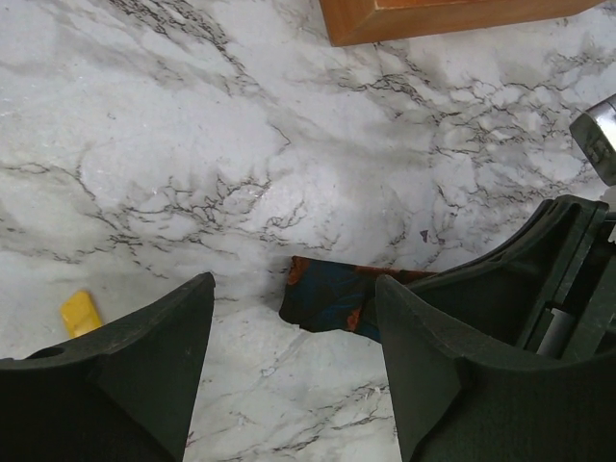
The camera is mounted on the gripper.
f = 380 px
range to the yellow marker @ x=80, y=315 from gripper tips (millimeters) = 105
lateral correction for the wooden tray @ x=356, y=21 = right
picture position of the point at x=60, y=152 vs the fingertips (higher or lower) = higher
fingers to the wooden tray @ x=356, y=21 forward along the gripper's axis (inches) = 5.5
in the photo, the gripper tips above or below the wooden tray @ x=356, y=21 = below
